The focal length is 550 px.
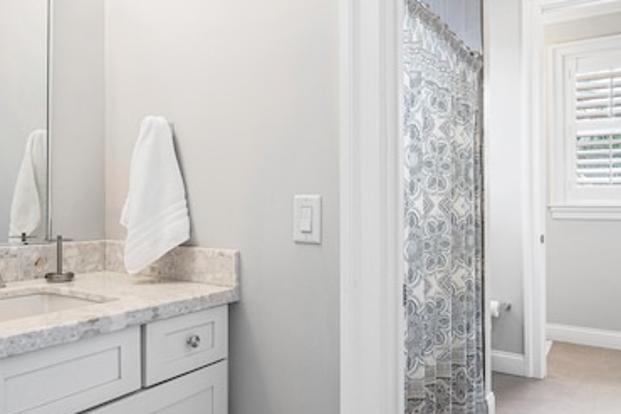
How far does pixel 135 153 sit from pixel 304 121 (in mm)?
545

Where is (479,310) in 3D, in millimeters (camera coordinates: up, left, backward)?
(-531, -848, -2891)

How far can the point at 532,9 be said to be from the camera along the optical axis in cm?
373

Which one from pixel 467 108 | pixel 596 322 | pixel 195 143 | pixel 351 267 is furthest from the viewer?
pixel 596 322

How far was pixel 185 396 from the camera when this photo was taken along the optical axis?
138 centimetres

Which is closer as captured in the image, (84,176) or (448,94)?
(84,176)

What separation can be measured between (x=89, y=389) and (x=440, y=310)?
1.54m

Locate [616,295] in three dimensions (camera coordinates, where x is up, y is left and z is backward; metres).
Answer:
(-0.68, -2.30, -4.39)

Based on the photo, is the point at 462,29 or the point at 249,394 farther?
the point at 462,29

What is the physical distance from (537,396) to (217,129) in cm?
265

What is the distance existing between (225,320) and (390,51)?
0.85 m

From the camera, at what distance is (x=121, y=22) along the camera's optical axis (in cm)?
183

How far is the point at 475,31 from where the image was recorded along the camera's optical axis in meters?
2.95

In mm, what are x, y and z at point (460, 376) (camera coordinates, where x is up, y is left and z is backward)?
(-759, -663, -2531)

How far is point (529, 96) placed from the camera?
12.0ft

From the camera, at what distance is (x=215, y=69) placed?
5.27 ft

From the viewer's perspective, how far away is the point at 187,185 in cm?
166

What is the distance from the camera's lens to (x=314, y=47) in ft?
4.77

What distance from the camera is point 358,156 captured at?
4.57 feet

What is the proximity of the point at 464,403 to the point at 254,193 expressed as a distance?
1600 millimetres

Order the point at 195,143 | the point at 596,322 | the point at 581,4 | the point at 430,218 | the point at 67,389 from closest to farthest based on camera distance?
the point at 67,389, the point at 195,143, the point at 430,218, the point at 581,4, the point at 596,322

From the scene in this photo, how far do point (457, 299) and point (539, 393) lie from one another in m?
1.30
